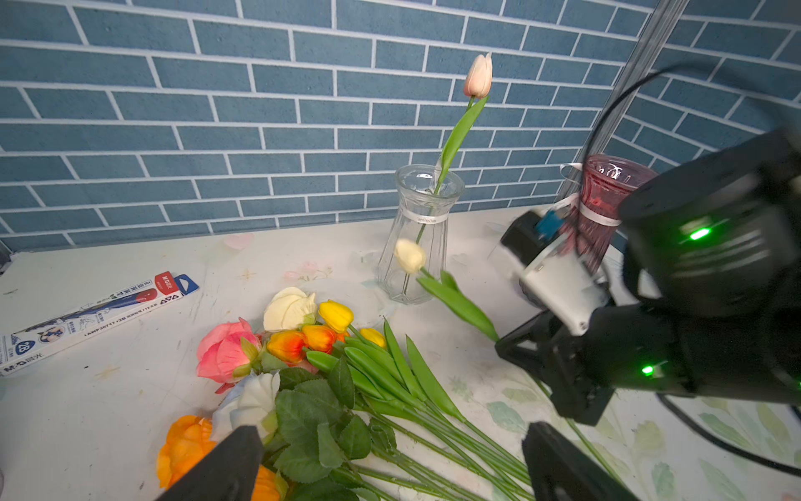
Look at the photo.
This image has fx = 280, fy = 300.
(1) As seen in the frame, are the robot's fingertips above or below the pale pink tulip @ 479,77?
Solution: Below.
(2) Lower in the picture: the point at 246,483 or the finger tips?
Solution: The point at 246,483.
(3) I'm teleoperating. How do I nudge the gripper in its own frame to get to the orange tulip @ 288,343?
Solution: 11.4 cm to the left, 12.1 cm down, 18.0 cm forward.
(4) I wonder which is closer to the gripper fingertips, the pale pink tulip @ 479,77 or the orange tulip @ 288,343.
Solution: The orange tulip.
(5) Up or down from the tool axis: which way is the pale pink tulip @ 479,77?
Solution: Up.
